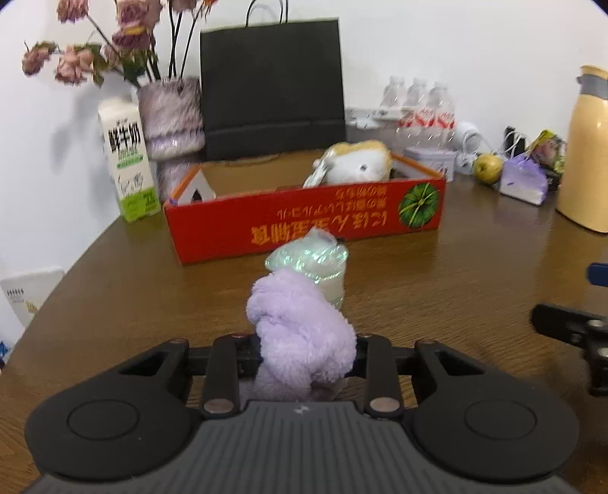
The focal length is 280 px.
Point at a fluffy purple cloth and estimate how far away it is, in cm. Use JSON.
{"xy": [309, 344], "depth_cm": 9.4}
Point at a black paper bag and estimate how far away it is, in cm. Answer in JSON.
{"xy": [273, 95], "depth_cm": 44.5}
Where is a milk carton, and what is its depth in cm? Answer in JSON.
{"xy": [119, 114], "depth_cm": 37.1}
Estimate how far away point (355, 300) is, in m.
0.24
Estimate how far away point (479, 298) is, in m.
0.22
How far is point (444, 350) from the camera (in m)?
0.09
